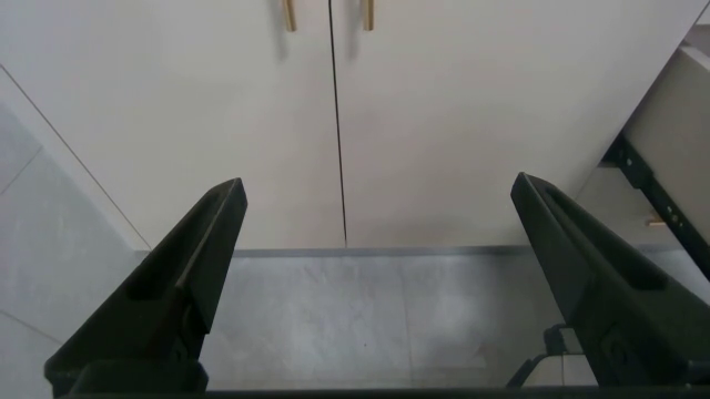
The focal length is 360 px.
In terms of distance to the camera, between pixel [28, 351] and pixel [518, 256] the larger belongs to pixel [518, 256].
Relative to the camera, pixel [104, 245] sits at a depth of 0.63 metres.
In this image, the depth of pixel [262, 323] is roughly 0.71 metres.
Pixel [533, 119] has a depth from the camera of 0.47 metres.
From the viewpoint of this photo, pixel [366, 116] is 0.47 metres away.
